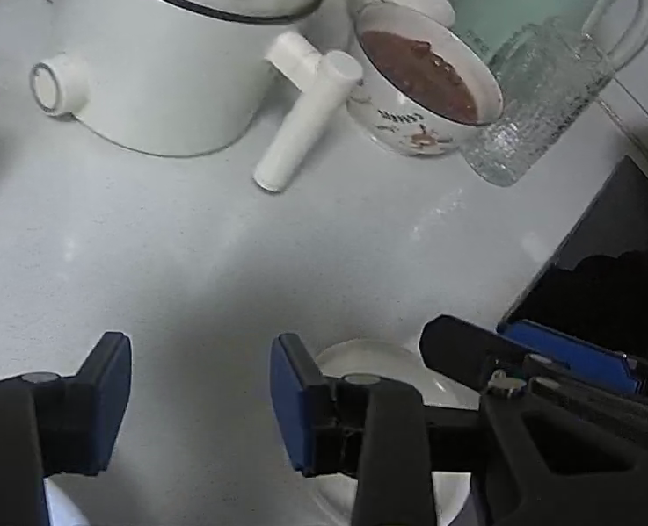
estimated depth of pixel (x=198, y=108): 40.2 cm
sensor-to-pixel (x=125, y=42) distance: 35.1 cm
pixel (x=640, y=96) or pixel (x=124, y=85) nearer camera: pixel (x=124, y=85)
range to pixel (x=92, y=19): 35.1 cm
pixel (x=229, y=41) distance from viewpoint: 35.5 cm
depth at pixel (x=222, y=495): 33.1 cm
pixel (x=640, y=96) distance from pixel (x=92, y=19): 75.8 cm
